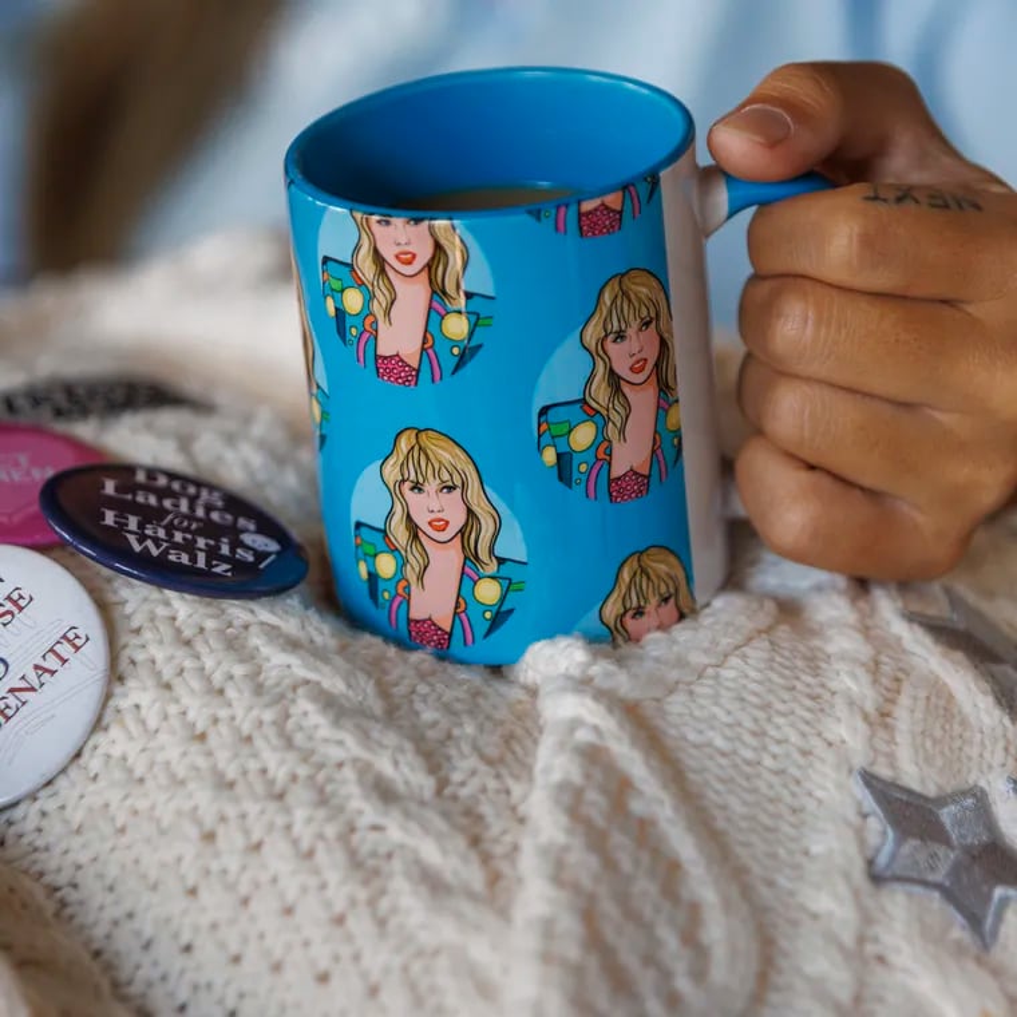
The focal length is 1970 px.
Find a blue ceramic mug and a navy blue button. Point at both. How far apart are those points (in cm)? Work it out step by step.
Blue ceramic mug: at (514, 357), depth ≈ 36.7 cm
Navy blue button: at (173, 531), depth ≈ 40.1 cm
Offset in the image plane ≈ 7.7 cm
Depth offset = 40.1 - 36.7 = 3.4 cm
Straight-line distance = √(offset in the image plane² + depth offset²) = √(7.7² + 3.4²) = 8.4 cm
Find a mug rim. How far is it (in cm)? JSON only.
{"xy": [481, 74], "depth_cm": 41.5}
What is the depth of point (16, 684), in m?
0.374
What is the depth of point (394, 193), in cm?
42.4
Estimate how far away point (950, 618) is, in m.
0.421
